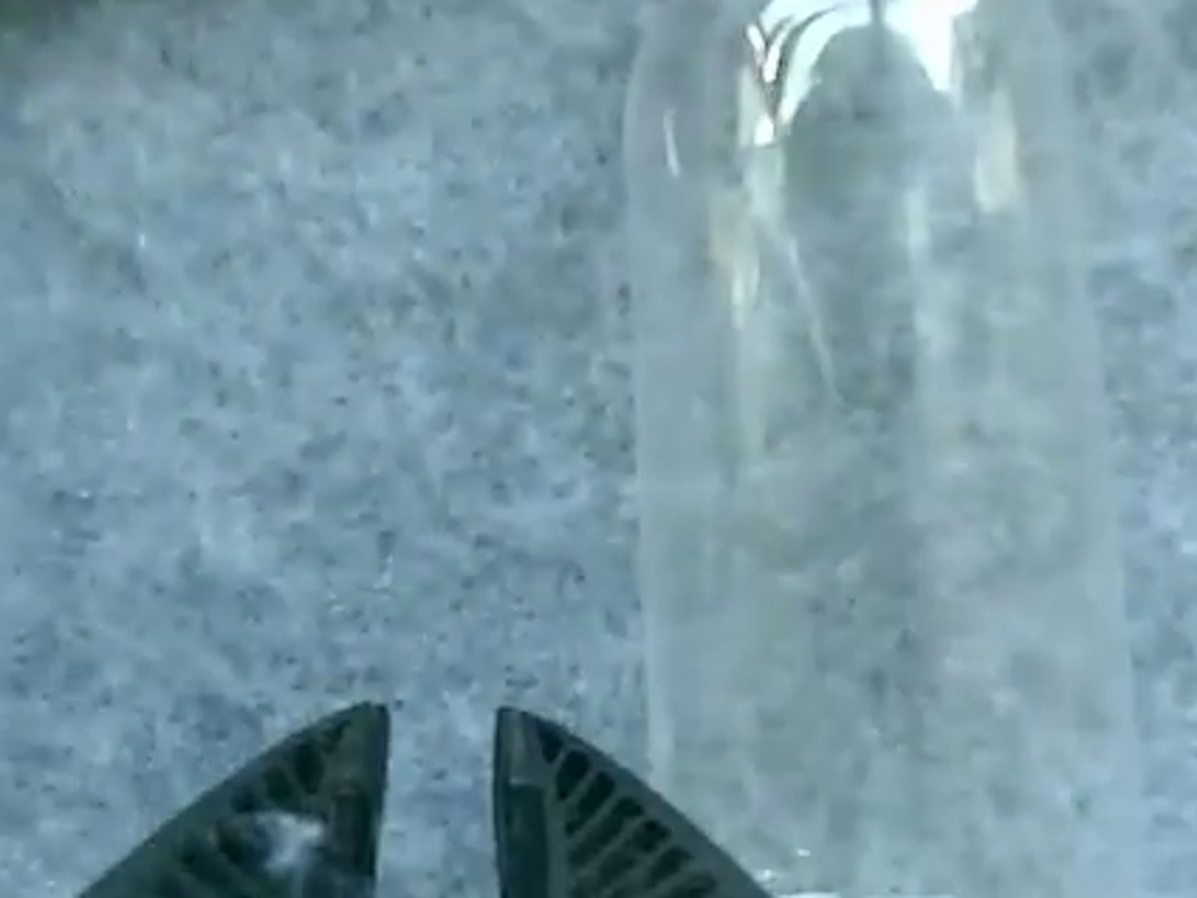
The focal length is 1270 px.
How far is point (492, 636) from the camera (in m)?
0.136
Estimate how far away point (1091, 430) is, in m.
0.139
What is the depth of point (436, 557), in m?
0.138
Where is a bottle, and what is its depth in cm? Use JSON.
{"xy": [882, 577], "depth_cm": 13.7}
